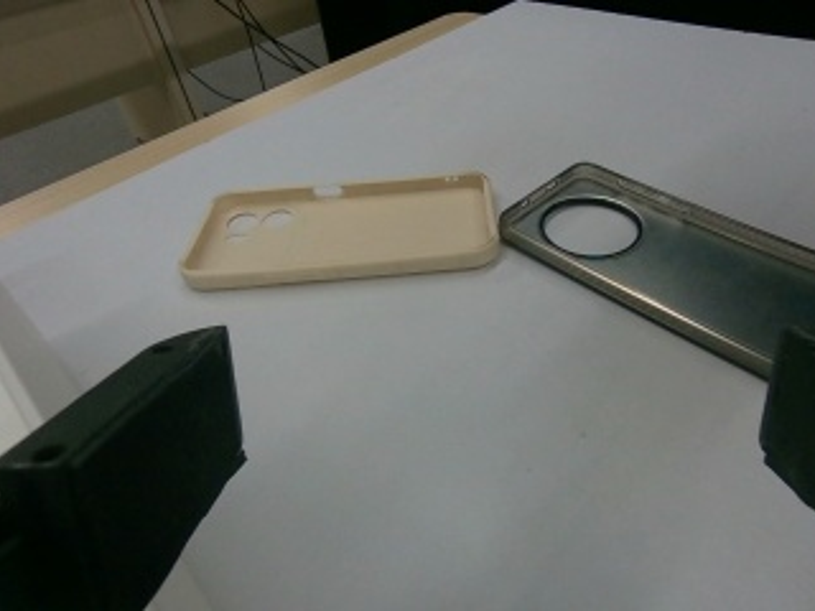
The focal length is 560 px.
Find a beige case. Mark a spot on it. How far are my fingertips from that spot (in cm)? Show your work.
Where the fingertips would meet: at (502, 342), depth ≈ 11.4 cm
Beige case: at (304, 235), depth ≈ 31.4 cm
Ahead = object depth - fingertip depth = 31.4 - 11.4 = 20.0 cm
Right of the fingertips ≈ -9.5 cm
Down from the fingertips ≈ -4.7 cm
Straight-line distance = √(ahead² + right² + down²) = √(20.0² + (-9.5)² + (-4.7)²) = 22.6 cm
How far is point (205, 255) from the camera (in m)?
0.305
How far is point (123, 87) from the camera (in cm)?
148.1
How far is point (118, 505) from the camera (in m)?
0.064
